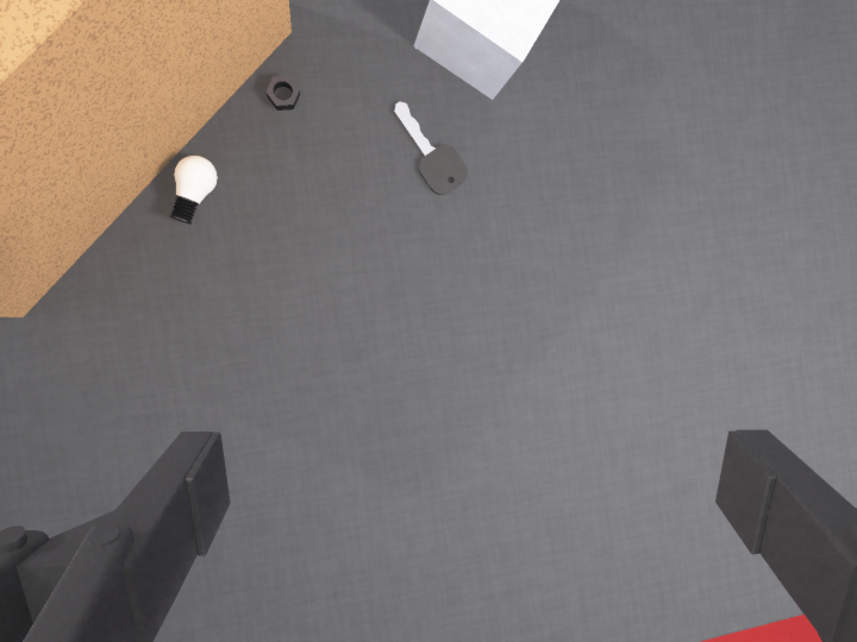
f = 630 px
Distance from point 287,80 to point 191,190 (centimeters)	8.2 centimeters
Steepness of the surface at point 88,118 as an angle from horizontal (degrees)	90 deg
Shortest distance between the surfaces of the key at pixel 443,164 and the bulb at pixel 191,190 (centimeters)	10.6 centimeters
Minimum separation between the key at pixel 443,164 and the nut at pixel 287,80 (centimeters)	5.4 centimeters
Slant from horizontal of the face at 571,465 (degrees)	0 deg
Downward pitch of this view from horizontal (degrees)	80 deg
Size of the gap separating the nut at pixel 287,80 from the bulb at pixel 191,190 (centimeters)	4.8 centimeters
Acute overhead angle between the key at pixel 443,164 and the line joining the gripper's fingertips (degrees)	54 deg
